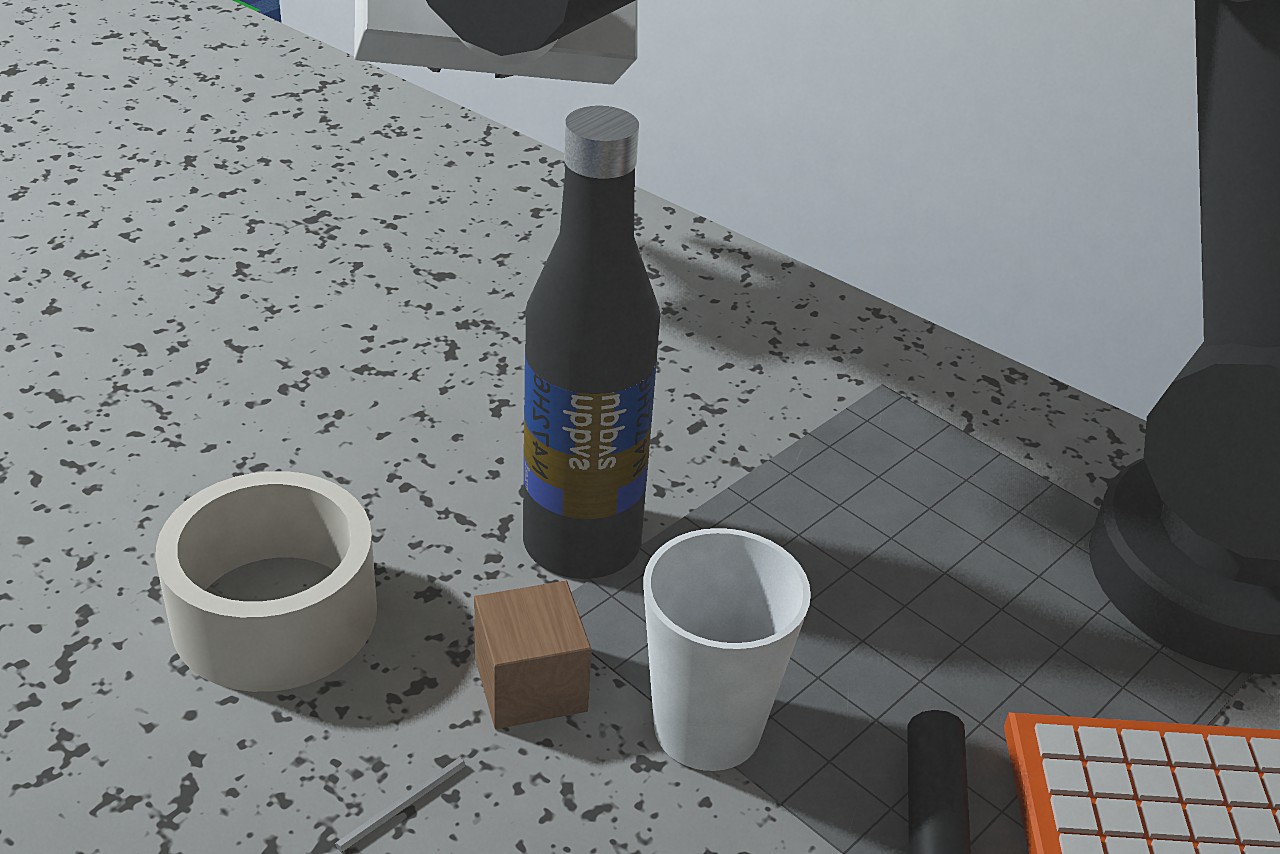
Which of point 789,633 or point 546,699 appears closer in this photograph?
point 789,633

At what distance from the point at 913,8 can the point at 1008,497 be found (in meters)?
0.452

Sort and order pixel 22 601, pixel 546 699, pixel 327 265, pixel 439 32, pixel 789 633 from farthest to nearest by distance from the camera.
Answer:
1. pixel 327 265
2. pixel 439 32
3. pixel 22 601
4. pixel 546 699
5. pixel 789 633

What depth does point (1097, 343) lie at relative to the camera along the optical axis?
1.117 metres

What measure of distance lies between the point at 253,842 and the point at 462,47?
41.9 centimetres

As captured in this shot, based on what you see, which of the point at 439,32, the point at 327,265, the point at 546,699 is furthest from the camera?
the point at 327,265

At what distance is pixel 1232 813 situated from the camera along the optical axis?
24.33 inches

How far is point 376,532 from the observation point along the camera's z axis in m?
0.741

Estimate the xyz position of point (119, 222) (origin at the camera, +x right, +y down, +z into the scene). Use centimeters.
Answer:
(-33.3, -13.1, 94.6)

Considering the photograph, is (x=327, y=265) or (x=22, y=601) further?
(x=327, y=265)

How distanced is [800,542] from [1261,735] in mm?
230

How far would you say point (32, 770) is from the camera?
619 mm

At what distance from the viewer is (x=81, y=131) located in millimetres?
1033

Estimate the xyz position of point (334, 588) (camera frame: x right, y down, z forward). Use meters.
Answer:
(-0.133, 0.070, 0.644)

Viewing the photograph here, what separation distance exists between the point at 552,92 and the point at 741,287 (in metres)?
0.502

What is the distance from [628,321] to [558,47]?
0.225 meters

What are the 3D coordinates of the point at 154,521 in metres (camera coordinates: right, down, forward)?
(-0.242, 0.047, 0.738)

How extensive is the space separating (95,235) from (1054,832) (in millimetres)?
673

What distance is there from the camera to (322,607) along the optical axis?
641 mm

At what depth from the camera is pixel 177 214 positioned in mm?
957

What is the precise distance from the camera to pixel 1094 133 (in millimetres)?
1038

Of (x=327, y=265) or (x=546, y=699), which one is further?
(x=327, y=265)

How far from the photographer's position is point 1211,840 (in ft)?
1.992
